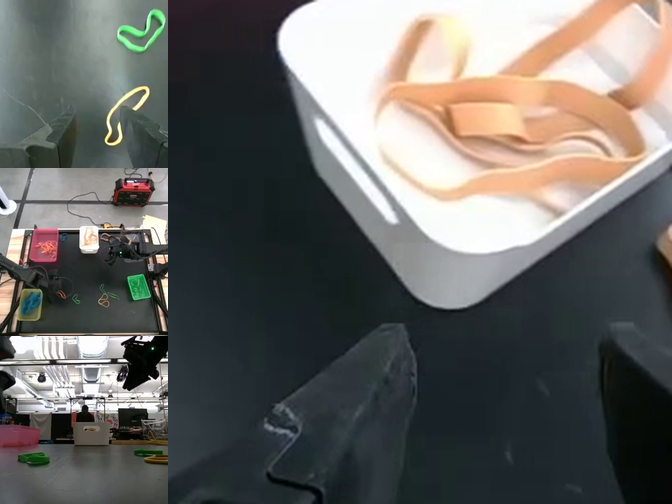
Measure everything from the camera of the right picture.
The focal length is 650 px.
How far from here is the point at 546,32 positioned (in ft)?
1.198

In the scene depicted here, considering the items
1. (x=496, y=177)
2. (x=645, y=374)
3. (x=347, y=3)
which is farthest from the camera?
(x=496, y=177)

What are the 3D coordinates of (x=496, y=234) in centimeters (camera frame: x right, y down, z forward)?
(3.8, -0.9, 32.3)

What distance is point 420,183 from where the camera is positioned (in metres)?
0.325

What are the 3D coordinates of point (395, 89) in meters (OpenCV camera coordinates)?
(-0.012, -0.083, 0.335)

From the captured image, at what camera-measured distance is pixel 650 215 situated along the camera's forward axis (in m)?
0.347

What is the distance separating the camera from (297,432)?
68mm

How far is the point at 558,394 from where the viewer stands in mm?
299

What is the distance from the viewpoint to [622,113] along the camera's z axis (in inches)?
13.46

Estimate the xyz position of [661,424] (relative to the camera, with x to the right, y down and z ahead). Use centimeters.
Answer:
(3.0, 2.2, 8.0)

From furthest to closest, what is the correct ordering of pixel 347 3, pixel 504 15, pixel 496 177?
pixel 504 15 → pixel 496 177 → pixel 347 3

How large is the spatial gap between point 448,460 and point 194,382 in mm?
114

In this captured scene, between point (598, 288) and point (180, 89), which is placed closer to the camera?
point (598, 288)

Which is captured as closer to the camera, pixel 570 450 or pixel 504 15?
pixel 570 450

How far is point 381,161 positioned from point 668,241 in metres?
0.154

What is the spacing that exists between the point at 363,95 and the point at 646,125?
151mm

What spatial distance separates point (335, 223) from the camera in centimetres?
32.8

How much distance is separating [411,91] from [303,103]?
72 millimetres

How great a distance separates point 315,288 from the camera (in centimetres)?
31.1

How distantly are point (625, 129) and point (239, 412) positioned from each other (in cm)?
23.6

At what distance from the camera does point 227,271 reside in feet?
1.019

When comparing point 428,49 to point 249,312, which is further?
point 428,49

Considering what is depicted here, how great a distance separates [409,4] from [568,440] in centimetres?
21.6
